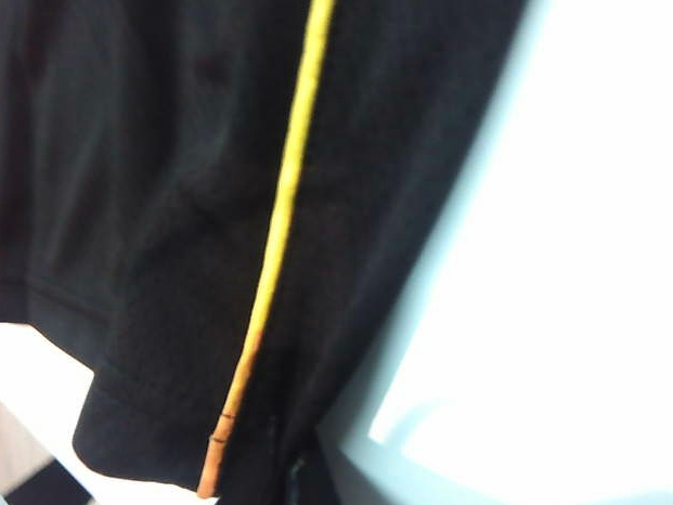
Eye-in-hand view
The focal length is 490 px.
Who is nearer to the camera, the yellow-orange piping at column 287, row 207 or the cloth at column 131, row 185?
yellow-orange piping
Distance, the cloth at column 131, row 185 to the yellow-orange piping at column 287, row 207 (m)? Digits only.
0.055
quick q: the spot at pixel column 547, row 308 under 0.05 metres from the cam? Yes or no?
no
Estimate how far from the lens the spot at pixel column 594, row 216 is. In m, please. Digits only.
0.070
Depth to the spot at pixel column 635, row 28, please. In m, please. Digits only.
0.063
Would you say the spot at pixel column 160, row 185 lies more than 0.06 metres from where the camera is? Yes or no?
yes
